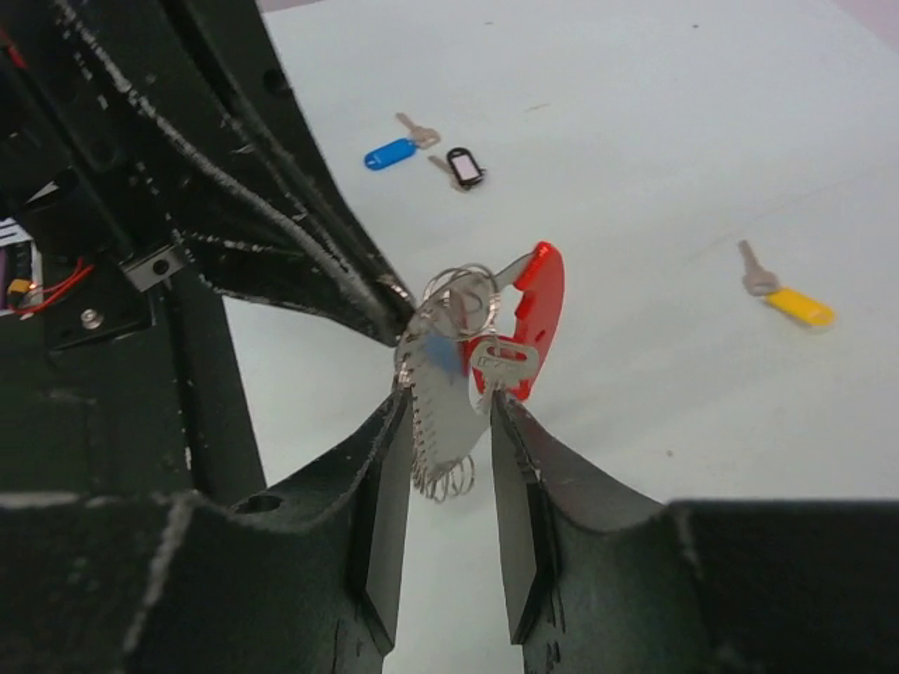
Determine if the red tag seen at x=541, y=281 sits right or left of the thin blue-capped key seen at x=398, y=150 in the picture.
right
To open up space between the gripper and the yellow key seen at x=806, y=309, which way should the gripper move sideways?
left
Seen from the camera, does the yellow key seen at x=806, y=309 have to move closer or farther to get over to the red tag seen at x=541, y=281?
closer
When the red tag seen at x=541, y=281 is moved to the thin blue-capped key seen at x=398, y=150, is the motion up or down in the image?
up
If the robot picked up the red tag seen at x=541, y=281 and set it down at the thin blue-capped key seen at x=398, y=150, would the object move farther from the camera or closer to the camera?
farther
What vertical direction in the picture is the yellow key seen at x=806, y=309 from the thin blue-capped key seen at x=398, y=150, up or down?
down
